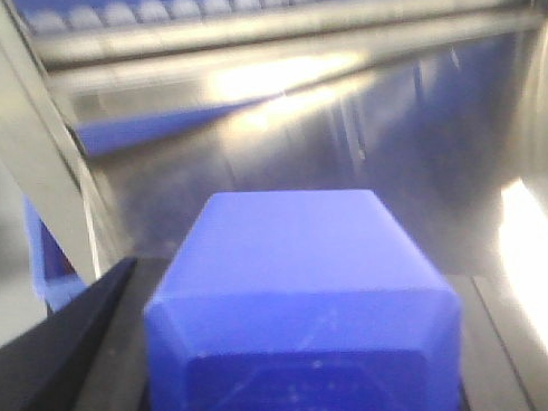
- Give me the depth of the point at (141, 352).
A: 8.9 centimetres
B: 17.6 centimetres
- A
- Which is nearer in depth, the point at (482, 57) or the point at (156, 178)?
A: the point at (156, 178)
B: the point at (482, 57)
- A
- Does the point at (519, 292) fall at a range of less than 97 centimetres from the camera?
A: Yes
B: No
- A
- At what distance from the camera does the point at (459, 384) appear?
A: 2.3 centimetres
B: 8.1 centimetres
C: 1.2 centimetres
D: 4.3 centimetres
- B
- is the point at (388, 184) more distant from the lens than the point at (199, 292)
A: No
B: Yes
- B
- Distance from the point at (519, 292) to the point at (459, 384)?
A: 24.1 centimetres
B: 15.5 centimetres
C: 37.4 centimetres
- C
